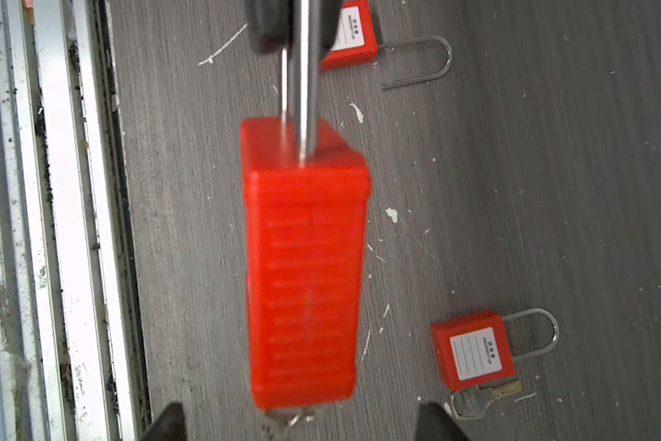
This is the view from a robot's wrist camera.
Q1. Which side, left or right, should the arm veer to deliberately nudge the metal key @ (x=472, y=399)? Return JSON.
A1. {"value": "right"}

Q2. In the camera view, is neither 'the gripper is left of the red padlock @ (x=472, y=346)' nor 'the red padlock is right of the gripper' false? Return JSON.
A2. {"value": "yes"}

